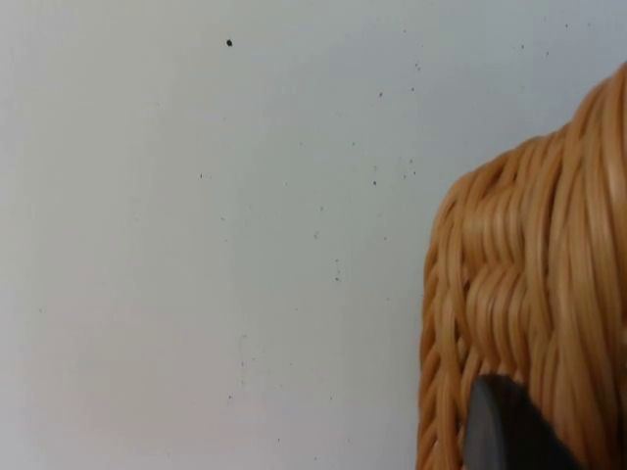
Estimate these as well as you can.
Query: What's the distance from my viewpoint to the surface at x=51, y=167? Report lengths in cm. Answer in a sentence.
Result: That's 19.9 cm.
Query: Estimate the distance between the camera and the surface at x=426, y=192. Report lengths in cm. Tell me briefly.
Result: Close to 27.7 cm.
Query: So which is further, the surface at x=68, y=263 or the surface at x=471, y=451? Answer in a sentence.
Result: The surface at x=68, y=263 is further away.
